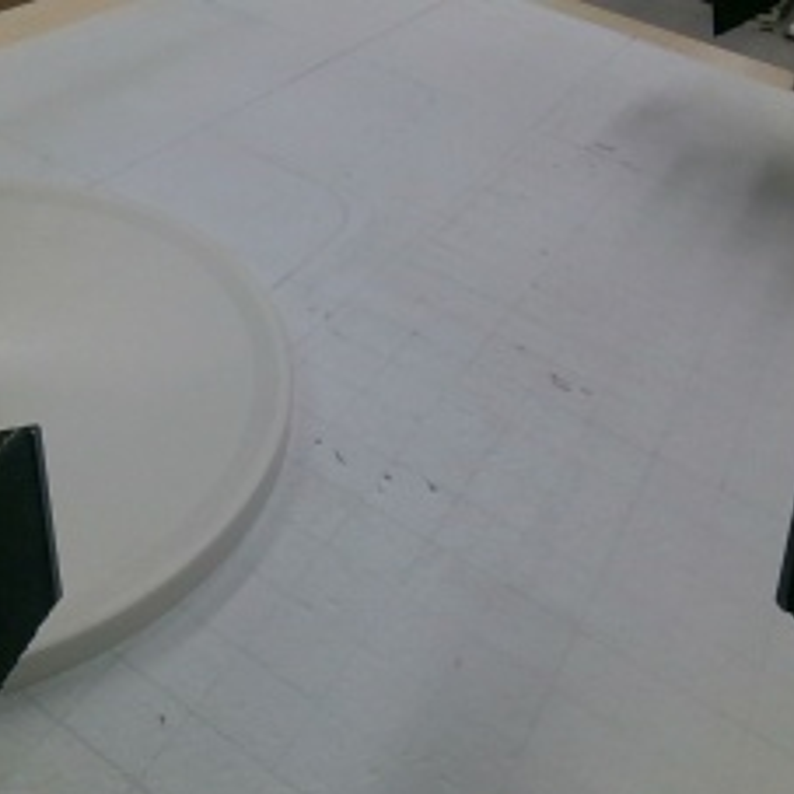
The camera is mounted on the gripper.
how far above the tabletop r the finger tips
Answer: 3.8 inches.
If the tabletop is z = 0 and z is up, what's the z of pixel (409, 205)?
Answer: 0.0 inches.
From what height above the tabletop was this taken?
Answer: 7.2 inches.
